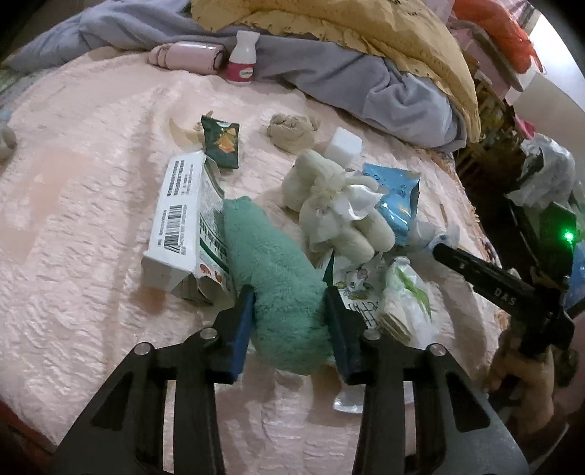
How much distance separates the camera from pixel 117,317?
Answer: around 10.5 centimeters
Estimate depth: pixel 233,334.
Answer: around 7.8 centimeters
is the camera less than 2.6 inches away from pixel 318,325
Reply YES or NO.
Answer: NO
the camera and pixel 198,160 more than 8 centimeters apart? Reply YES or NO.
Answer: YES
